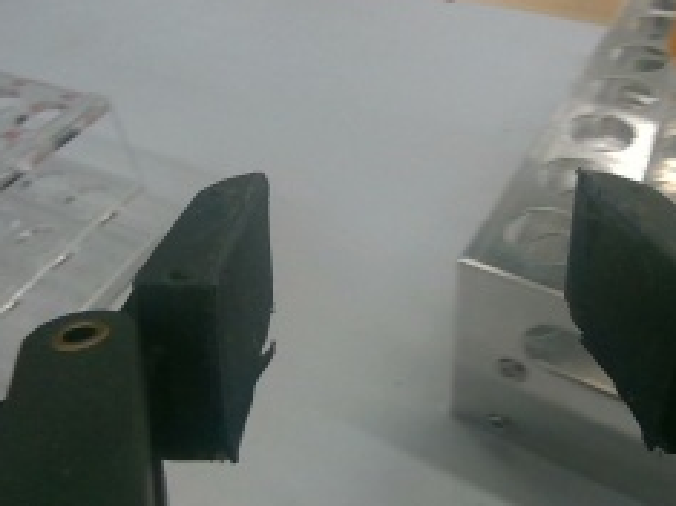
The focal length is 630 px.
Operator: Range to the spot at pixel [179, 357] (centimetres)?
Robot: roughly 7.6 cm
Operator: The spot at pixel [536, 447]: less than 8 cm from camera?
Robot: no
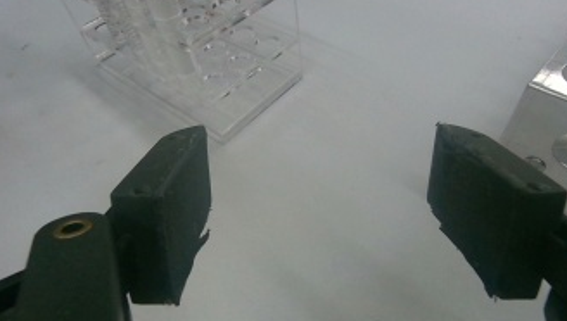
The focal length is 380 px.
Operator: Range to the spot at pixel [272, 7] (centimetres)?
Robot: roughly 33.8 cm
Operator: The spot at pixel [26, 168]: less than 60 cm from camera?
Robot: yes
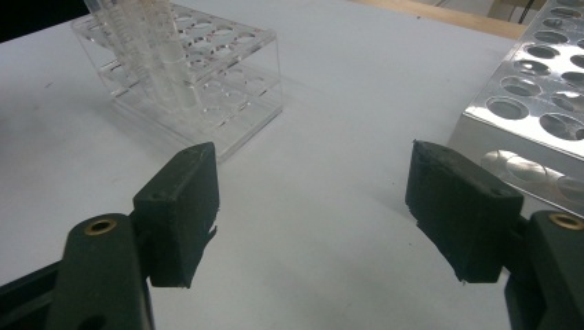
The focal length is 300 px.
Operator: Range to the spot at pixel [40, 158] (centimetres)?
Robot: roughly 24.4 cm
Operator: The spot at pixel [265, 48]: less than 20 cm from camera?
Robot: no
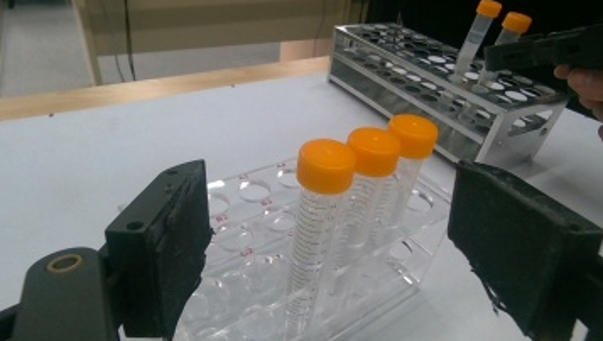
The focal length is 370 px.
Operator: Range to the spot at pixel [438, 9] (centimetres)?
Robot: roughly 136.9 cm
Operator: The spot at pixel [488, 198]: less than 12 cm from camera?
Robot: yes
